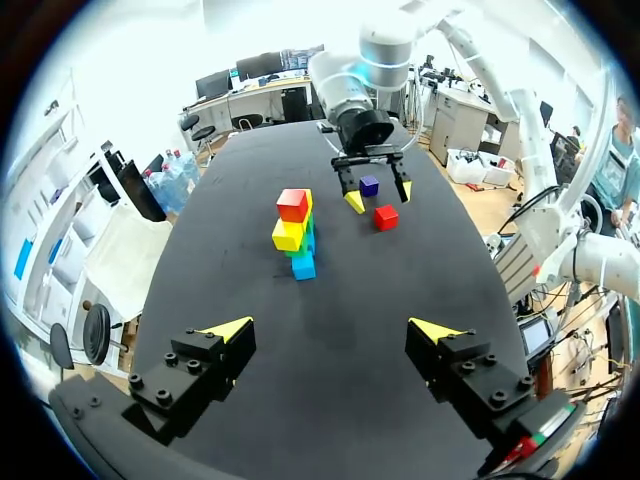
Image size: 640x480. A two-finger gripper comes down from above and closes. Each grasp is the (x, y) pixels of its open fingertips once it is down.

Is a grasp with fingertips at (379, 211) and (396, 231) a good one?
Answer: Yes

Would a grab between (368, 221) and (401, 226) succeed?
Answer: Yes

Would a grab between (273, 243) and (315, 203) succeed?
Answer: Yes

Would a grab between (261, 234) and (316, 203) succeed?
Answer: Yes

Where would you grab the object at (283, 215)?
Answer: [[272, 216], [315, 213]]

